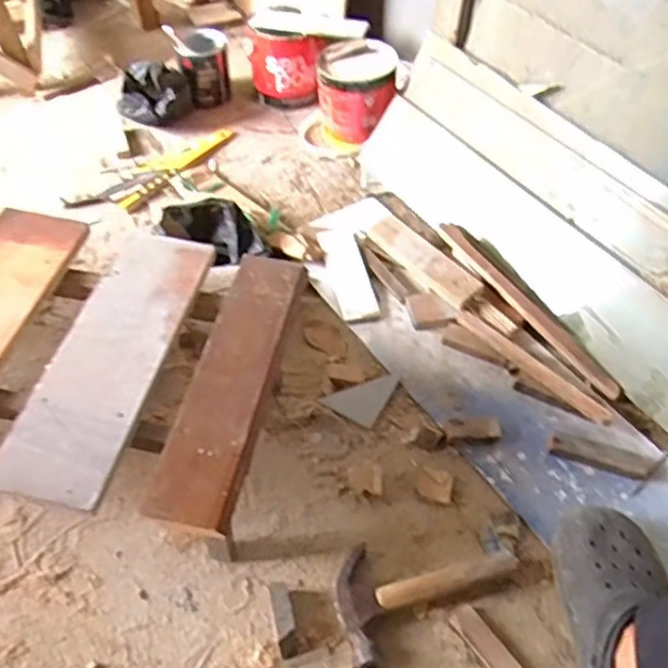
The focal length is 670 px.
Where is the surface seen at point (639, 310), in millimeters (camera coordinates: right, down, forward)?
(439, -33, 963)

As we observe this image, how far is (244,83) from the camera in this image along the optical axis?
144.6 centimetres

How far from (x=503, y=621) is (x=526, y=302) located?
0.457 metres

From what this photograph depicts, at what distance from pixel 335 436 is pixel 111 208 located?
61.5 cm

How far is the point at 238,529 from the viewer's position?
0.839 meters

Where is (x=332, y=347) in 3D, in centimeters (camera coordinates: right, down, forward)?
(-0.2, 2.1, 102.5)

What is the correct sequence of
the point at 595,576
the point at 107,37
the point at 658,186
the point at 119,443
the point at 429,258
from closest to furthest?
the point at 119,443, the point at 595,576, the point at 658,186, the point at 429,258, the point at 107,37

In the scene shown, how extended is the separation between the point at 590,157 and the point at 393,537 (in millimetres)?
626

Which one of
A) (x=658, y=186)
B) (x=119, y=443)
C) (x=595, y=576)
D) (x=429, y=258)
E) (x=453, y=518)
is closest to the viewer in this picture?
(x=119, y=443)

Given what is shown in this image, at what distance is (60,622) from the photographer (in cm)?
76.8

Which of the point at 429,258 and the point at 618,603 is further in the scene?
the point at 429,258

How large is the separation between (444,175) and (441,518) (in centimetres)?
60.3

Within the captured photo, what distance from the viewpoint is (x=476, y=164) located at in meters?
1.117

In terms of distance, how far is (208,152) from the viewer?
4.340 ft

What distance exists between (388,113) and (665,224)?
0.553m

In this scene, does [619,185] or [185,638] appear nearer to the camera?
[185,638]

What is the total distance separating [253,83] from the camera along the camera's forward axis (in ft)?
4.651

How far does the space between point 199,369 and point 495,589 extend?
436 millimetres

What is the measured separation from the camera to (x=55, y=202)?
122.1 cm

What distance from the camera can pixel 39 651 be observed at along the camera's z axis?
74.9 centimetres

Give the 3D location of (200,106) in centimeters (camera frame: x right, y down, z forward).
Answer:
(-28.1, -47.9, 141.3)

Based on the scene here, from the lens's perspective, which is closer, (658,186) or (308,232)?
(658,186)

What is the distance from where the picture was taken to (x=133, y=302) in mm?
767
